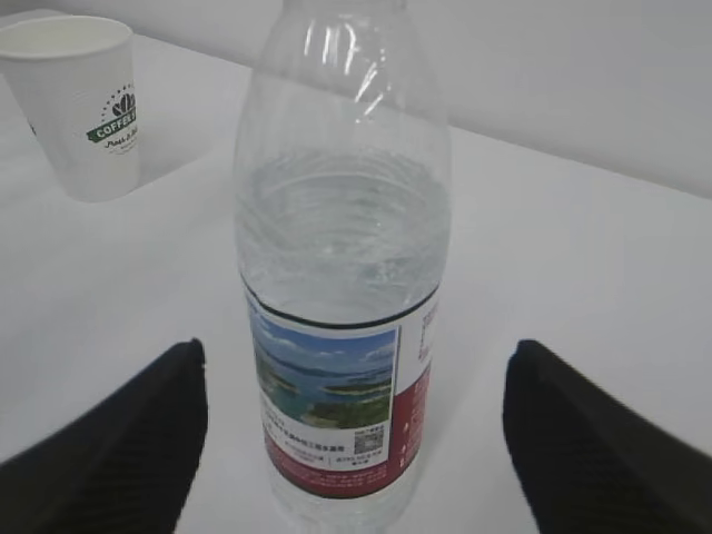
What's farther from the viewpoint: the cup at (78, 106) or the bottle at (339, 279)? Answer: Comparing the cup at (78, 106) with the bottle at (339, 279), the object at greater depth is the cup.
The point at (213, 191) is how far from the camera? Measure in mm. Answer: The point at (213, 191) lies at roughly 447 mm from the camera.
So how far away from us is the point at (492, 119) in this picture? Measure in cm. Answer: The estimated depth of the point at (492, 119) from the camera is 51.1 cm.
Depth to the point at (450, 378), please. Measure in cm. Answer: The distance between the lens and the point at (450, 378) is 29.4 cm.
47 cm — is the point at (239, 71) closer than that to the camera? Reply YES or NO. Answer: NO
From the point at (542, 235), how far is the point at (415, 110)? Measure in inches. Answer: Straight-line distance, the point at (542, 235) to the point at (415, 110): 8.2 in.
